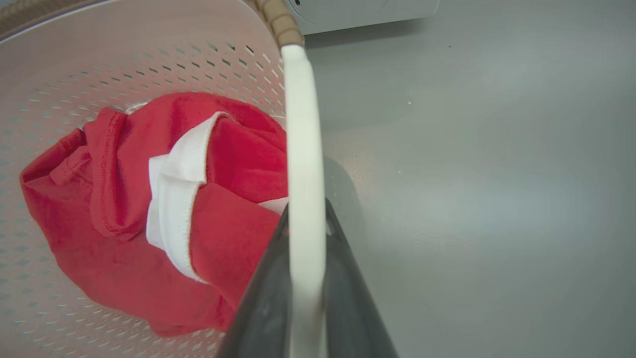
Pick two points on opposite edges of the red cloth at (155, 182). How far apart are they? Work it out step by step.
True span ≈ 19.7 cm
Edges: (99, 303), (198, 93)
Apparent span = √((198 − 99)² + (303 − 93)²) = 232 px
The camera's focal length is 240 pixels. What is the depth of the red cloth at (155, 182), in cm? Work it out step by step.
Depth = focal length × true span / apparent span = 240 × 19.7 / 232 = 20.4 cm
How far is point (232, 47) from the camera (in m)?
0.16
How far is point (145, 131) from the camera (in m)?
0.19
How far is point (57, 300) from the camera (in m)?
0.21
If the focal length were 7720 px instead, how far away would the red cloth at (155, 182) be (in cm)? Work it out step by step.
Depth = focal length × true span / apparent span = 7720 × 19.7 / 232 = 655.5 cm
